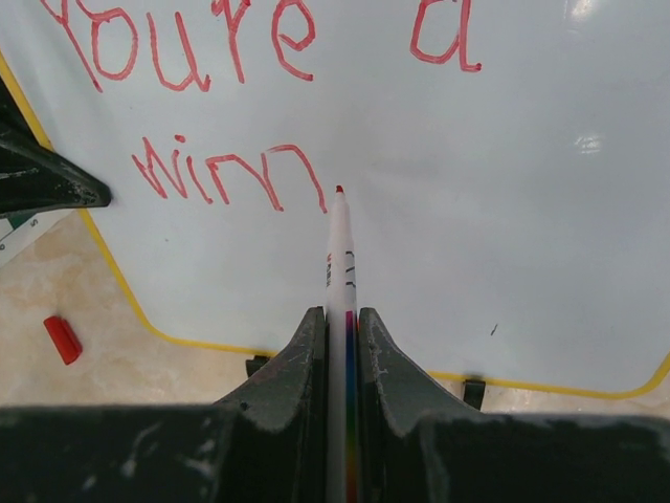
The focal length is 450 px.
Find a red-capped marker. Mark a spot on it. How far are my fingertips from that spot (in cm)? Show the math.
Where the fingertips would meet: pixel (347, 317), depth ≈ 14.9 cm
Red-capped marker: pixel (67, 345), depth ≈ 36.7 cm
Forward = object depth - fingertip depth = 36.7 - 14.9 = 21.8 cm
Right of the fingertips ≈ -23.5 cm
Down from the fingertips ≈ 5.4 cm
Total distance = √(forward² + right² + down²) = √(21.8² + (-23.5)² + 5.4²) = 32.5 cm
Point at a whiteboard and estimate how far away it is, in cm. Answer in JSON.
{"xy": [554, 140], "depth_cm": 18.4}
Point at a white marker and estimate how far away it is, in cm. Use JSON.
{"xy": [338, 271], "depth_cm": 15.5}
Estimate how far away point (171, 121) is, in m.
0.212
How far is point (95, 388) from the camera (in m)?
0.369
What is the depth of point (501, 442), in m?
0.033
